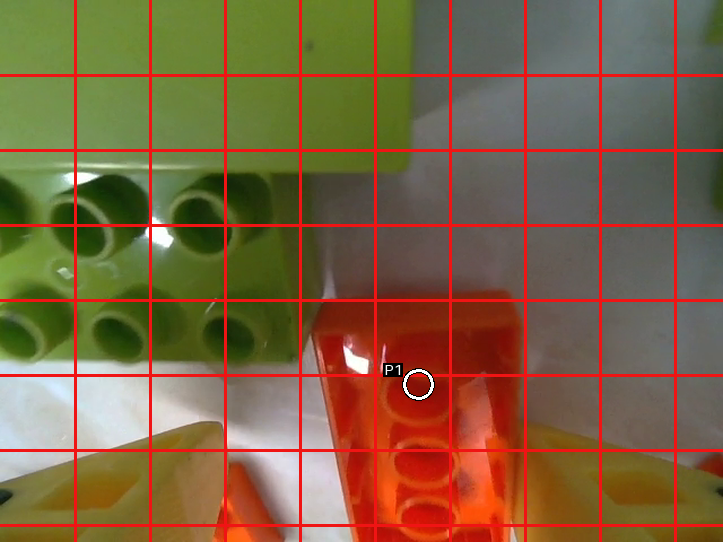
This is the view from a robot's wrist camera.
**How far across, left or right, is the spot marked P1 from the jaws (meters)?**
Right 0.01 m.

